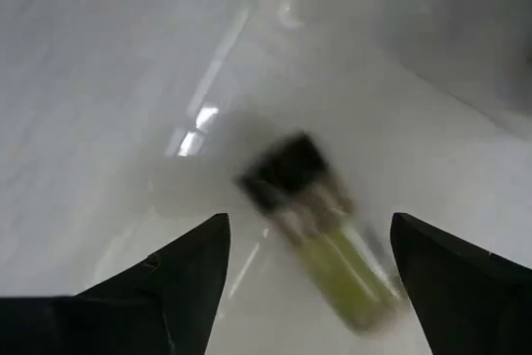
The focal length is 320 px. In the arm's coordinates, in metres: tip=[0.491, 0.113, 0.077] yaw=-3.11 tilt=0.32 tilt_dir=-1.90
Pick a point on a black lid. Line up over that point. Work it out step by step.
Black lid: at (268, 176)
Where the gripper would land: (299, 211)
Error right in the image ≈ -0.014 m
Error up in the image ≈ 0.016 m
Image right, in the arm's axes = (cos(yaw), sin(yaw)) = (cos(-3.11), sin(-3.11)) = (-1.000, -0.032)
Image up, in the arm's axes = (-sin(yaw), cos(yaw)) = (0.032, -1.000)
Move = error right × image right + error up × image up = -0.014 × (-1.000, -0.032) + 0.016 × (0.032, -1.000) = (0.015, -0.016) m
Target = tip + move = (0.491, 0.113) + (0.015, -0.016) = (0.506, 0.097) m
Distance to move = √(0.015² + (-0.016)²) = 0.022 m
Lined up to begin with (within 0.02 m)? 0.022 ≥ 0.02, so no
